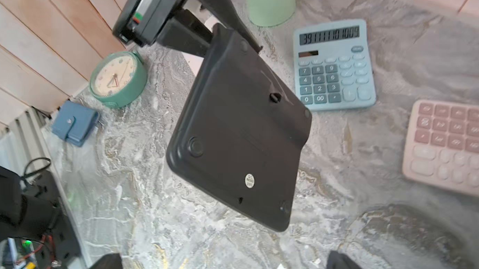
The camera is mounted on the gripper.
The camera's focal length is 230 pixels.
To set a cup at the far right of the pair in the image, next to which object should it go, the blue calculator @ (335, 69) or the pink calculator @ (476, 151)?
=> The pink calculator.
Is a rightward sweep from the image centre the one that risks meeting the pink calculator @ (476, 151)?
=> Yes.
